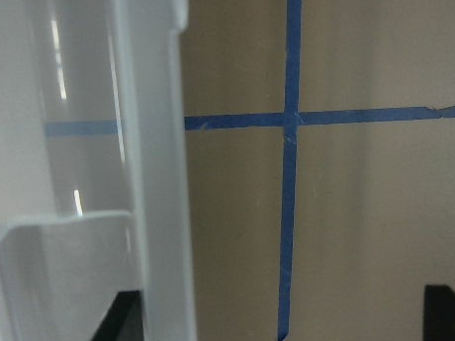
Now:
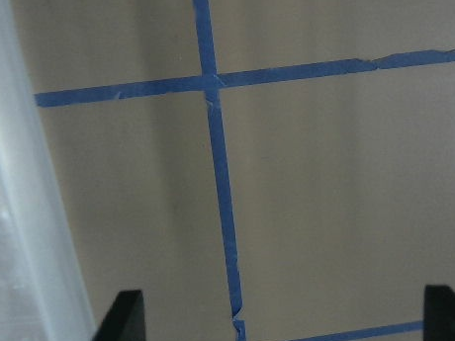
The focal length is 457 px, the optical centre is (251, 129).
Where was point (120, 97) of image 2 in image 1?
[207, 127]
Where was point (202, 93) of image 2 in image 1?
[281, 129]
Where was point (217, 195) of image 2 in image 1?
[281, 225]
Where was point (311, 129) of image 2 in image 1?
[375, 169]
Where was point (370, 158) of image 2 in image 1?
[424, 198]
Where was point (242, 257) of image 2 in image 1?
[296, 285]
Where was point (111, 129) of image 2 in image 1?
[192, 157]
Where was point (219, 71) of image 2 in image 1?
[300, 110]
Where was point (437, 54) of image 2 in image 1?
out of view
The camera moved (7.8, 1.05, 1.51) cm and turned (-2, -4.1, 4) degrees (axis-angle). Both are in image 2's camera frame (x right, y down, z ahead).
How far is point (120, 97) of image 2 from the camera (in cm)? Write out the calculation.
Match in image 1: (207, 127)
Lens distortion: small
Without the rotation = (207, 127) rotated by (2, 4.1, -4) degrees = (239, 113)
Shift in x = 239 − 120 = 119 px
Pixels from centre = 239 − 251 = -12 px
Depth = (focal length × move right − pixels from centre × move ahead) ÷ shift = (457 × 7.8 − (-12) × 1.51) ÷ 119 = (3564.6 − (-18.12)) ÷ 119 = 3582.72 ÷ 119 = 30.1 cm
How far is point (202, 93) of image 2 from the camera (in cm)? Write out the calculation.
Match in image 1: (281, 129)
Lens distortion: small
Without the rotation = (281, 129) rotated by (2, 4.1, -4) degrees = (313, 110)
Shift in x = 313 − 202 = 111 px
Pixels from centre = 313 − 251 = 62 px
Depth = (focal length × move right − pixels from centre × move ahead) ÷ shift = (457 × 7.8 − 62 × 1.51) ÷ 111 = (3564.6 − 93.62) ÷ 111 = 3470.98 ÷ 111 = 31.3 cm
